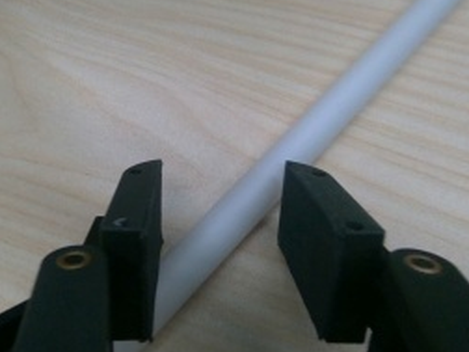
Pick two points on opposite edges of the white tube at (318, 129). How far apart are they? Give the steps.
Physical size: about 1.1 cm
Opposite edges: (303, 115), (330, 141)
Apparent size = sqrt((330 - 303)^2 + (141 - 115)^2) = 37 px
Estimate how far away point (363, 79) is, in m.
0.131
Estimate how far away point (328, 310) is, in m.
0.070
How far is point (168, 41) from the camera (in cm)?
14.7
